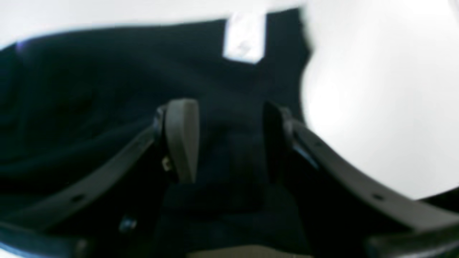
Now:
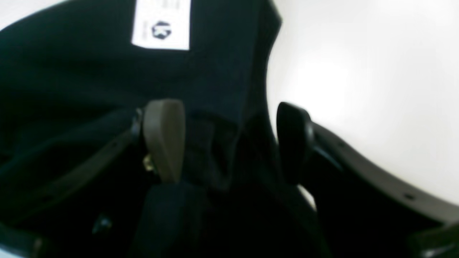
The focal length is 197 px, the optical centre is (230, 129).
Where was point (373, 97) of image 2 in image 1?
[362, 59]
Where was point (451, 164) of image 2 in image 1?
[417, 105]
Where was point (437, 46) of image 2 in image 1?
[403, 29]
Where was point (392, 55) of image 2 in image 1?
[373, 33]
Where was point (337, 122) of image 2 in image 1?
[339, 74]
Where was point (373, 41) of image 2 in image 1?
[361, 23]
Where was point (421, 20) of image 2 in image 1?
[392, 13]
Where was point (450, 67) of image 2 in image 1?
[412, 43]
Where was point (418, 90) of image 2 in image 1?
[391, 56]
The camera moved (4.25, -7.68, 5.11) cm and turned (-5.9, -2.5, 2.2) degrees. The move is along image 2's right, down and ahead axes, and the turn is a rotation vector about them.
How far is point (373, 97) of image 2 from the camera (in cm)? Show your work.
In image 1: (362, 59)
Lens distortion: small
Without the rotation = (362, 59) rotated by (5.9, 2.5, -2.2) degrees = (378, 27)
Parallax in y = 27 - 97 = -70 px
Pixels from centre = 27 - 129 = -102 px
Depth = (focal length · move down - pixels from centre · move ahead) / parallax = (197 · (-7.68) - (-102) · 5.11) / (-70) = (-1512.96 - (-521.22)) / (-70) = -991.74 / (-70) = 14.2 cm
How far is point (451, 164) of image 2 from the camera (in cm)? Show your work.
In image 1: (417, 105)
Lens distortion: too large to triangulate
Depth ≈ 13.7 cm
